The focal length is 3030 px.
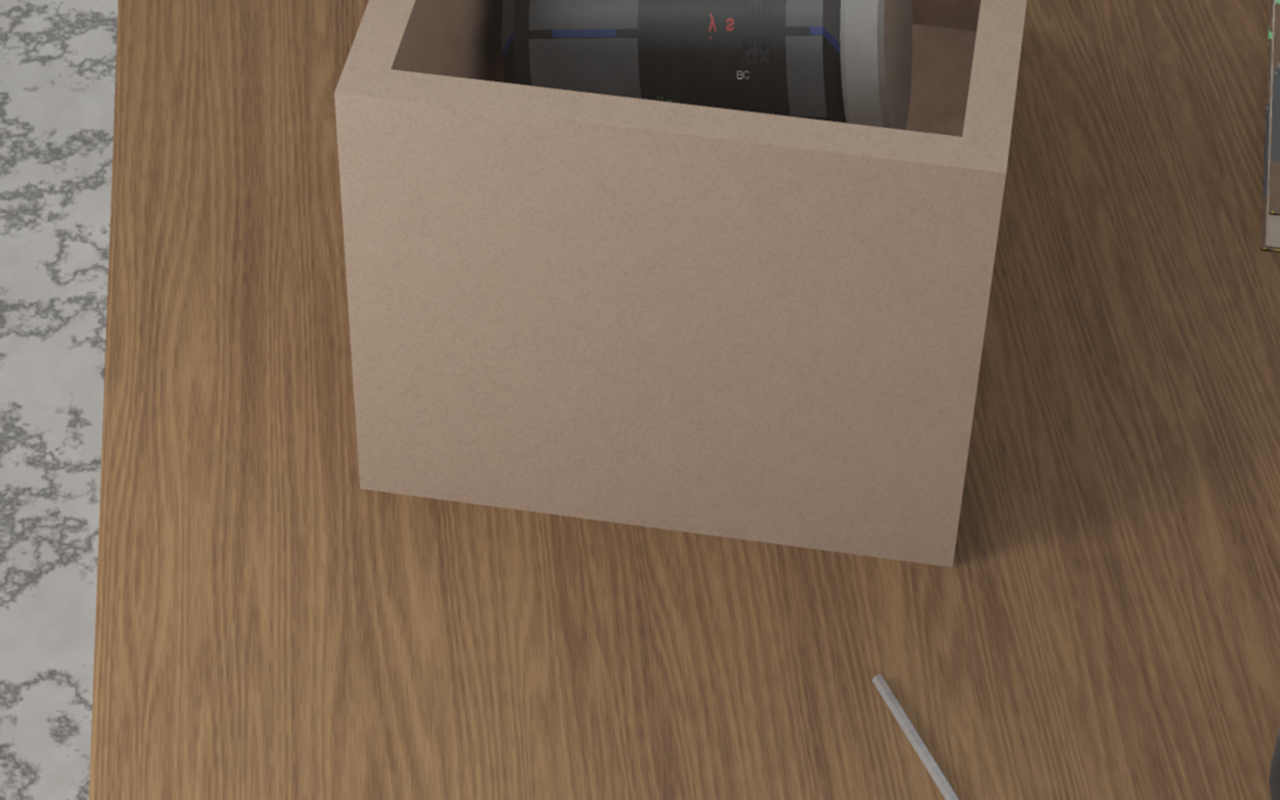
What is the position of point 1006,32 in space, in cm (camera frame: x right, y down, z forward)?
(11.2, -11.3, 92.9)

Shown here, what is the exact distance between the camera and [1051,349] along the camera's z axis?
3.530ft

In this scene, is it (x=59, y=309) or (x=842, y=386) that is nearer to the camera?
(x=842, y=386)

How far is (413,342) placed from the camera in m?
0.968

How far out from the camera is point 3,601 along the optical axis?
180.1cm

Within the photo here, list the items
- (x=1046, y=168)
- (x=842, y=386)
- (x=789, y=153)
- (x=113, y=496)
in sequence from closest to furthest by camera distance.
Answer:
(x=789, y=153) → (x=842, y=386) → (x=113, y=496) → (x=1046, y=168)

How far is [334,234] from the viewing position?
3.649ft

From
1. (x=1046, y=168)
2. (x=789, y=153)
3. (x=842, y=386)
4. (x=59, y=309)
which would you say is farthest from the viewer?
(x=59, y=309)

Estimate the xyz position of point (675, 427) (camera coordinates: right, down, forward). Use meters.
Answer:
(0.011, 0.009, 0.976)

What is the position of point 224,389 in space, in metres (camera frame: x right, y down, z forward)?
(-0.144, -0.004, 1.053)

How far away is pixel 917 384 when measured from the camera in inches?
37.22

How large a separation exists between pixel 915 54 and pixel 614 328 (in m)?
0.290

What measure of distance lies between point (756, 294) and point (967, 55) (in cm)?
29.5

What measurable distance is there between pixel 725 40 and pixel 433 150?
0.154 metres

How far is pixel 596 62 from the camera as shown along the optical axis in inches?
40.81

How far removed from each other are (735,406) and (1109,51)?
31.4 cm

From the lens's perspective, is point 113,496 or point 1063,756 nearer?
point 1063,756

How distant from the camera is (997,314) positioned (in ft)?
3.571

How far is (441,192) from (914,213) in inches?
5.67

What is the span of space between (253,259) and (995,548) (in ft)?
0.962

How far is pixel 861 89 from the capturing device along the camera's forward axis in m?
1.025

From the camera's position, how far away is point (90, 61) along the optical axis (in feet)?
7.117
